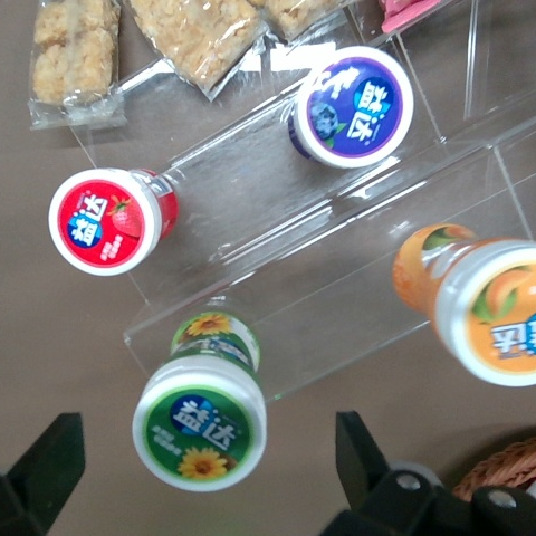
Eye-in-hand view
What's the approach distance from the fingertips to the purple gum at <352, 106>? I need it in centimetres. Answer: Around 6.2 cm to go.
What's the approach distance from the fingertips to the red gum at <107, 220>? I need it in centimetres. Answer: Around 7.0 cm to go.
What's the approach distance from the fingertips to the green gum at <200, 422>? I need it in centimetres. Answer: Around 1.4 cm to go.
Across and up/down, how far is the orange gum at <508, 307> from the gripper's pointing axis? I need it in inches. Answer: Aligning the claw with the orange gum at <508, 307> in the gripper frame takes 4.2 in to the right and 1.5 in up.
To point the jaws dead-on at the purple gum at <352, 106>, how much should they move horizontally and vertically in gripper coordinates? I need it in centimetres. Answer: The gripper should go 6.1 cm to the right and 12.2 cm up.
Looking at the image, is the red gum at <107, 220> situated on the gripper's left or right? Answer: Left, that's it.
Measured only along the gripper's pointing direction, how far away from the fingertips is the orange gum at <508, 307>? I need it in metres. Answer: 0.007 m more.
